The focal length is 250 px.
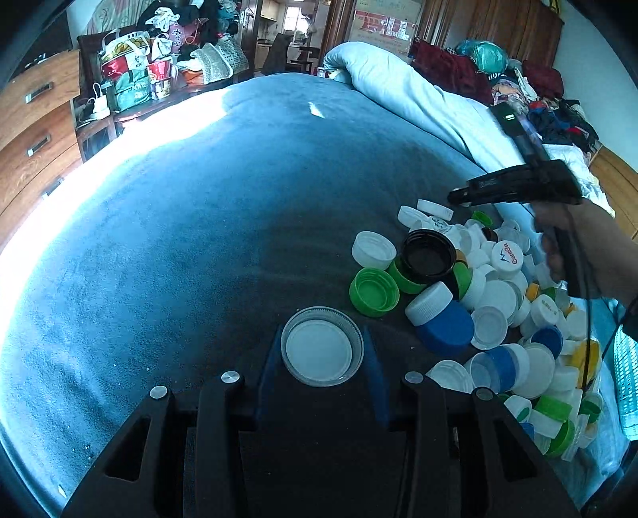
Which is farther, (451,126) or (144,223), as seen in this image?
(451,126)

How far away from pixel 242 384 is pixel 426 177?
0.343 meters

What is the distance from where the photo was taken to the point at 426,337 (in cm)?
12.9

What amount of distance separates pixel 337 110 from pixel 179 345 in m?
0.530

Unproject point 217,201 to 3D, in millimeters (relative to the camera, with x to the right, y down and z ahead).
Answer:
(-84, -56, 182)

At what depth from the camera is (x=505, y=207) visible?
346mm

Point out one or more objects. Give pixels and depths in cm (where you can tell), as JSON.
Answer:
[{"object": "black jar lid", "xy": [429, 257], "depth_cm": 15.5}, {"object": "blue bedspread", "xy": [199, 223], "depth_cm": 16.3}, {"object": "turquoise mesh basket", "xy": [628, 383]}]

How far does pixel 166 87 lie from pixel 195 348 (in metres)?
1.314

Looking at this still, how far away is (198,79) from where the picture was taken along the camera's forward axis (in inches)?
35.48

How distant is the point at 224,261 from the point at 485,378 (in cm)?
17.4

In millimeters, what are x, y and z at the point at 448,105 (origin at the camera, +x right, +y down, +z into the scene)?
(427, -544, 589)

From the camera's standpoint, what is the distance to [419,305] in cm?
13.6

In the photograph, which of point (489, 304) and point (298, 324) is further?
point (489, 304)

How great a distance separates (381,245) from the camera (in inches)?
6.51

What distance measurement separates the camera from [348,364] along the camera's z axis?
0.105 m

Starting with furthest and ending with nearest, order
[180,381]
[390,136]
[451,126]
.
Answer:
[451,126], [390,136], [180,381]

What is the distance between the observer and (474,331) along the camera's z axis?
0.132 m

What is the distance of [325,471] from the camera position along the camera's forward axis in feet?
0.260
